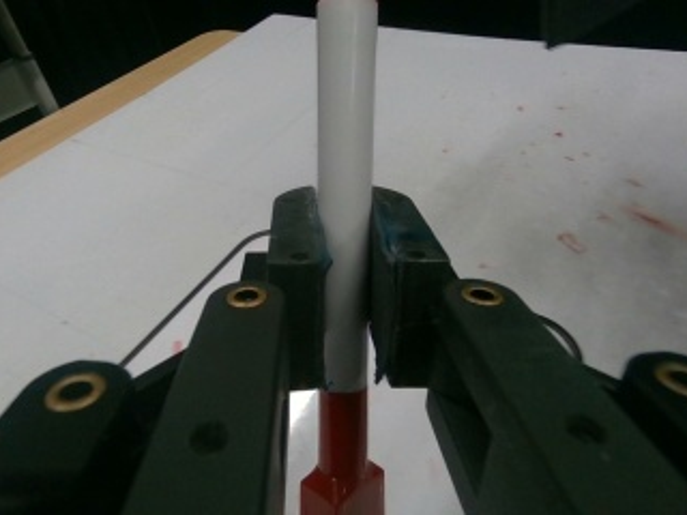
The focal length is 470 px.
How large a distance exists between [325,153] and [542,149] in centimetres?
25.3

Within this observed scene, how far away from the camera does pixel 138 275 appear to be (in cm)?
22.9

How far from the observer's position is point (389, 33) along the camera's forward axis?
458 millimetres

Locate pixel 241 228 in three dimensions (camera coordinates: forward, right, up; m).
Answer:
(0.253, -0.056, 0.016)

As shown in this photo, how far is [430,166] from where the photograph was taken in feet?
0.939

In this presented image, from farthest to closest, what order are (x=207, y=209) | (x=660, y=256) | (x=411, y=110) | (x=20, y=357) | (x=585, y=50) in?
(x=585, y=50)
(x=411, y=110)
(x=207, y=209)
(x=660, y=256)
(x=20, y=357)

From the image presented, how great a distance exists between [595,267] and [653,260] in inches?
1.06

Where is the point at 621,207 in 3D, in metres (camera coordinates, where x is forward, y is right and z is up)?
(0.250, 0.143, 0.026)

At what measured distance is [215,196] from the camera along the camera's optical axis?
10.82 inches

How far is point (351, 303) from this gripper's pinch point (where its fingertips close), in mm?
21

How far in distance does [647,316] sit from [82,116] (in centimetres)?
43.9

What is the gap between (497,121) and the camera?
12.66 inches

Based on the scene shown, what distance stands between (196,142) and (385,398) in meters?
0.234

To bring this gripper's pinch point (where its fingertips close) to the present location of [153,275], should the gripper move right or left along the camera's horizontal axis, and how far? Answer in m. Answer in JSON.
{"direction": "left", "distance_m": 0.094}

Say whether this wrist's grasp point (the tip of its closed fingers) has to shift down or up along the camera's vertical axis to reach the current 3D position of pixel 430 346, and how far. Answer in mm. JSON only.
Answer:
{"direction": "down", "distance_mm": 19}

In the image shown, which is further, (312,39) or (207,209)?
(312,39)

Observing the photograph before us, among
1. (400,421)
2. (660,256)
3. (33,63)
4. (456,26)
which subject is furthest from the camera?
(33,63)

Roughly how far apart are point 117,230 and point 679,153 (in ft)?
1.074

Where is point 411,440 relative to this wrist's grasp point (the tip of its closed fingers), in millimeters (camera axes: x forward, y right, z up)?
(52, 25, -67)

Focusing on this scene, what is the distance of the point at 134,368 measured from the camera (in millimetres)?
184

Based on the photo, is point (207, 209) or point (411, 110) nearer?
point (207, 209)

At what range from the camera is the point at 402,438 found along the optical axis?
16.1 centimetres

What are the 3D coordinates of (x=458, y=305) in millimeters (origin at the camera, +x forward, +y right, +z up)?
(68, 16, -7)

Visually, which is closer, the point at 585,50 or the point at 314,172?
the point at 314,172

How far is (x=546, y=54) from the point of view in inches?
15.57

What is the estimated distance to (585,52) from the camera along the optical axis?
15.57 inches

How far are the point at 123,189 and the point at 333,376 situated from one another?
9.72 inches
